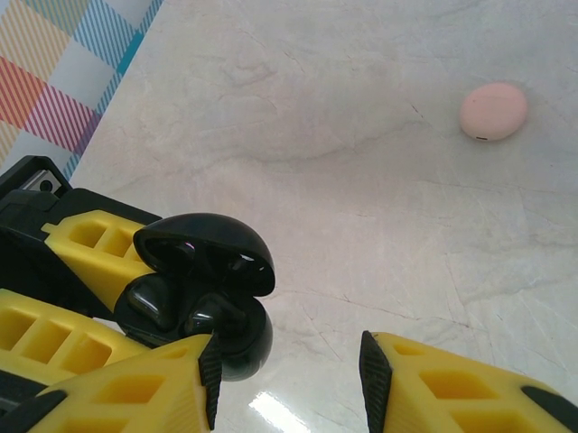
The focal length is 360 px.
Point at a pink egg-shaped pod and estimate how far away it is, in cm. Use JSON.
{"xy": [492, 111], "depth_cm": 28.7}
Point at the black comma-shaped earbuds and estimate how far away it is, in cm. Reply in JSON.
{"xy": [212, 314], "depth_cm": 9.9}
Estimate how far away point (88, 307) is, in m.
0.144
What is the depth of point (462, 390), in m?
0.068
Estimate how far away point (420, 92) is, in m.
0.343
